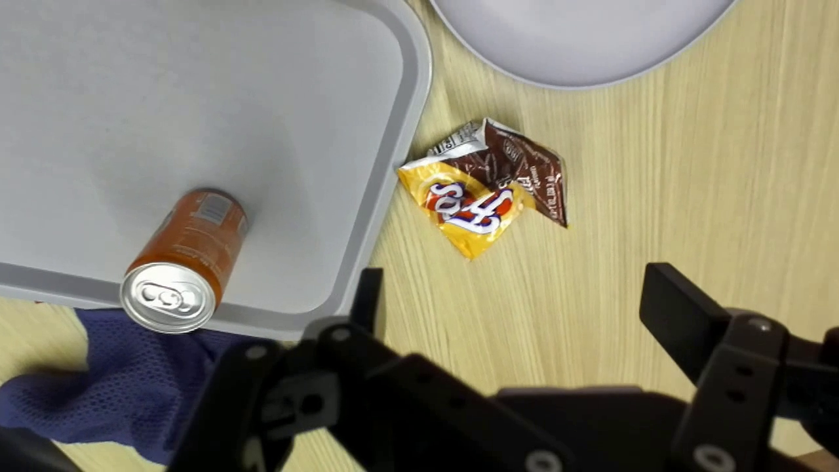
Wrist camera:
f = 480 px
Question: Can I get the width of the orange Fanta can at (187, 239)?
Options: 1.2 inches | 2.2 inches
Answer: 2.2 inches

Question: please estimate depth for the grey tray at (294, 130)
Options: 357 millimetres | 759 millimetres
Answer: 357 millimetres

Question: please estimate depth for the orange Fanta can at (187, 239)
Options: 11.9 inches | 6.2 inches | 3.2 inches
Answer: 11.9 inches

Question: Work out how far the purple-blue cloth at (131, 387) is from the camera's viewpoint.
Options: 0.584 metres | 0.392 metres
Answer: 0.392 metres

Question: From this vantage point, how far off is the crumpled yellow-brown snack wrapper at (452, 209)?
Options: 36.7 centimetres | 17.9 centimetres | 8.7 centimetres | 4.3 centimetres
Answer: 36.7 centimetres

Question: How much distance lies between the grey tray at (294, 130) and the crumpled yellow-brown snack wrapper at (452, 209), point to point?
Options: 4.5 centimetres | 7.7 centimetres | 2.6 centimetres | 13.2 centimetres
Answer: 13.2 centimetres

